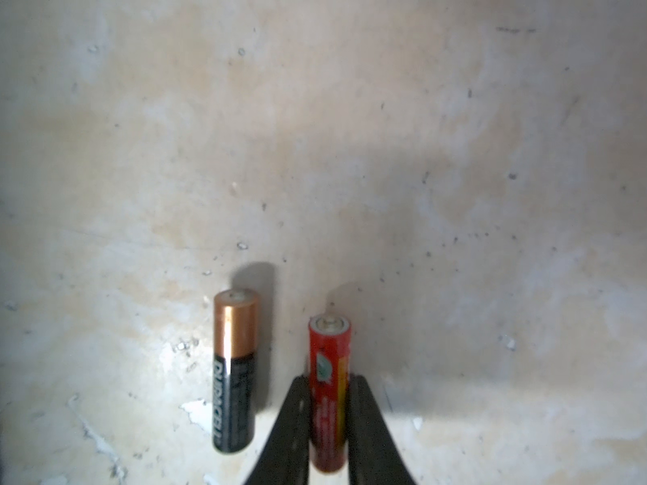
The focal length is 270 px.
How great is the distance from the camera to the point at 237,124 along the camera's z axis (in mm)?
83

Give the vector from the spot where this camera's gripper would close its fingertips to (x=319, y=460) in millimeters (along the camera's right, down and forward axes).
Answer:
(-3, 12, -11)

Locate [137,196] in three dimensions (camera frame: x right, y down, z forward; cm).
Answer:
(-5.9, -1.4, 8.5)

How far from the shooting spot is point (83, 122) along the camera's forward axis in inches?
3.17

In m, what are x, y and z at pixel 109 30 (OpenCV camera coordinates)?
(-0.063, -0.058, 0.077)

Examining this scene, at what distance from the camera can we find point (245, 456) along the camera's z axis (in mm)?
102

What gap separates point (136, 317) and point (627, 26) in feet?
0.589

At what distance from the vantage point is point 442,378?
0.100 meters

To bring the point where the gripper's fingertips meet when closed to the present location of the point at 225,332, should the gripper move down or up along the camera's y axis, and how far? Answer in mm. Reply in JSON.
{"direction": "up", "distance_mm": 25}

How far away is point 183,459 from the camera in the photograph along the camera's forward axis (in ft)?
0.331

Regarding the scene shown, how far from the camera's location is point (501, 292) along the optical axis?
0.317 ft

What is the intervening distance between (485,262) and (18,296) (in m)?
0.158

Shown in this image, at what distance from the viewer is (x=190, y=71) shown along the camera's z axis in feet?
0.262

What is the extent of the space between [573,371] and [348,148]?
0.112 metres

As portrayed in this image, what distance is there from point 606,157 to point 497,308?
58 mm

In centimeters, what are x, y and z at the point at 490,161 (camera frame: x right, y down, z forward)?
(5.4, -2.5, 8.9)

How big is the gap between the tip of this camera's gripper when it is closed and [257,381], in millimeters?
26

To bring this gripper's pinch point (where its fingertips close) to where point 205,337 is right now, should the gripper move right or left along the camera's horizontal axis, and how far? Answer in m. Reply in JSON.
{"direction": "left", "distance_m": 0.043}

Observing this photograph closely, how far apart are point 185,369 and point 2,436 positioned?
7.1 centimetres

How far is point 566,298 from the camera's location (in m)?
0.098

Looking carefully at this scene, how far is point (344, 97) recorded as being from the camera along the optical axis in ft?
0.275

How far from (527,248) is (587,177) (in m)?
0.028
